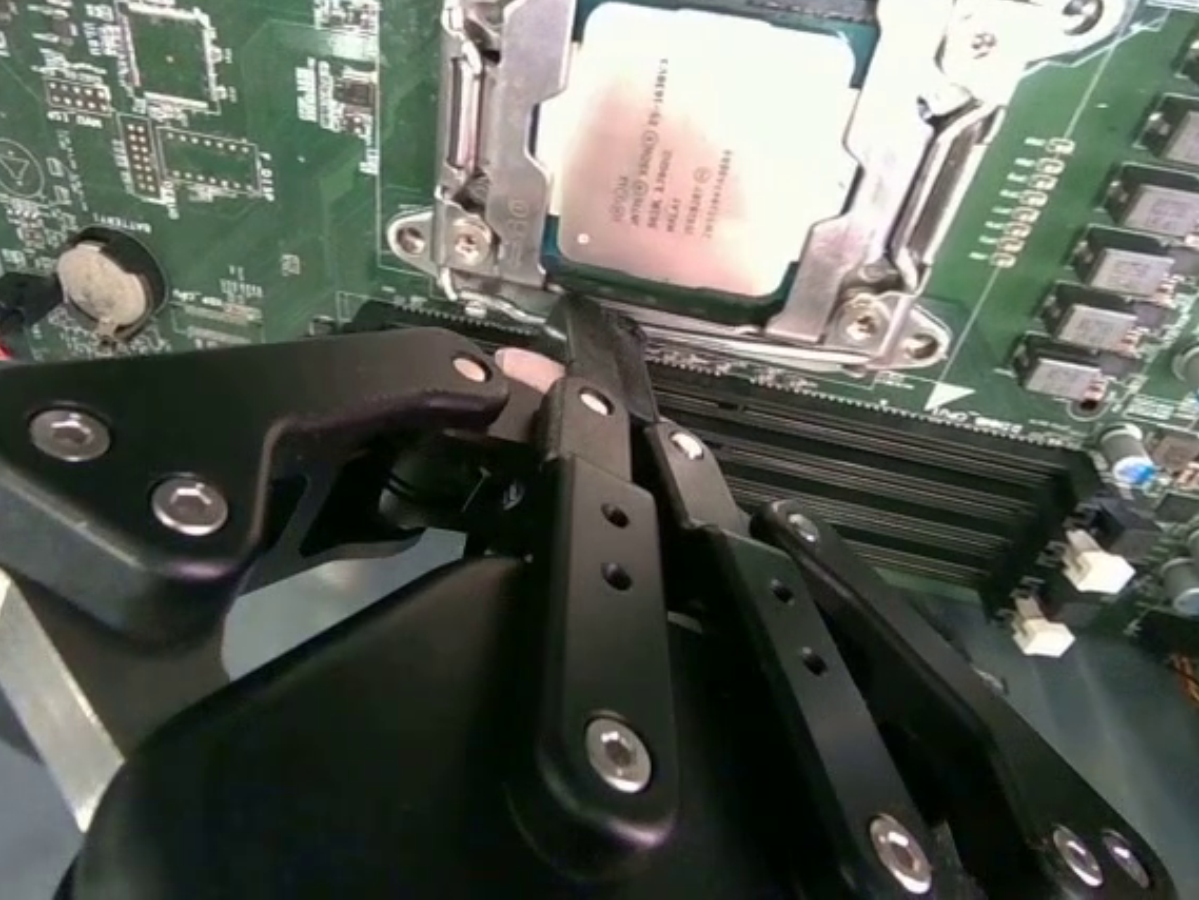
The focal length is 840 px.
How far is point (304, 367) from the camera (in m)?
0.098
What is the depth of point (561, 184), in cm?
13.8
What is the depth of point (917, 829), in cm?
7.1
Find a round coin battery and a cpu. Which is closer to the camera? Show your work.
Round coin battery: at (106, 279), depth ≈ 17.4 cm
Cpu: at (711, 150), depth ≈ 12.9 cm
Compare the depths: 12.9 < 17.4
Closer: cpu
